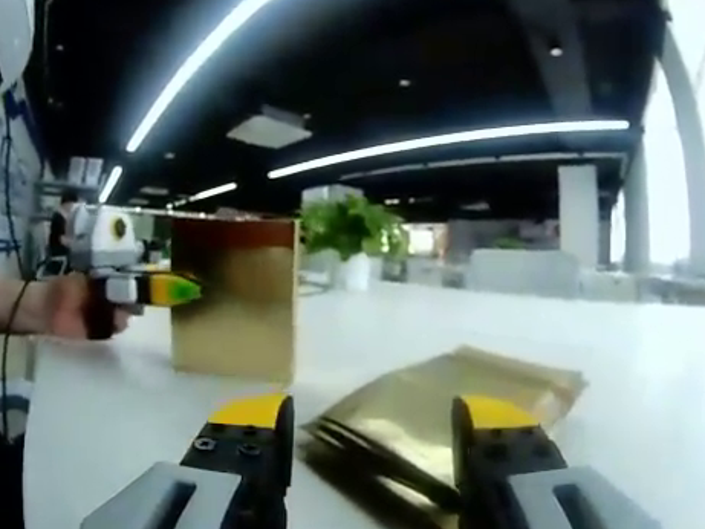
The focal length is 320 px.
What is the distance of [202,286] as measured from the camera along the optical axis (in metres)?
0.269

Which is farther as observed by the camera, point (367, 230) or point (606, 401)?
point (367, 230)

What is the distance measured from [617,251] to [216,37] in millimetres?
6354

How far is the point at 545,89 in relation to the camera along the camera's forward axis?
9.174 ft

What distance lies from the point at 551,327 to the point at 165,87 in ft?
12.609

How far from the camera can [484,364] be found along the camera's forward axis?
0.750 feet

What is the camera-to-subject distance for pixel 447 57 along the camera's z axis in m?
2.639

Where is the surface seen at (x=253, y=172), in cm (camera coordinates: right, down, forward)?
(-189.7, -173.8, 578.3)

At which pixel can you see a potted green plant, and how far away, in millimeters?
(350, 240), 1010 millimeters

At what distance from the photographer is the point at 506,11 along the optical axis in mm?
1824

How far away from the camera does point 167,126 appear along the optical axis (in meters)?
4.019

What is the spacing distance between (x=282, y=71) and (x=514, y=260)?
10.290 feet

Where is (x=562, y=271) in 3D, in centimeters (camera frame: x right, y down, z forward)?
(74.8, 3.1, 99.0)

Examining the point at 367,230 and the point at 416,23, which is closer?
the point at 367,230

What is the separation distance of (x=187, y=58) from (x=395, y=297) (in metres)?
2.904

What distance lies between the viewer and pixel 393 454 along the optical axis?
0.418 ft

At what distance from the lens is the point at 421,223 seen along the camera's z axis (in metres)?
5.600

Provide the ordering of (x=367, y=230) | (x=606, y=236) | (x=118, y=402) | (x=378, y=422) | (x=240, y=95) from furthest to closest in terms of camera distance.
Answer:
(x=606, y=236), (x=240, y=95), (x=367, y=230), (x=118, y=402), (x=378, y=422)
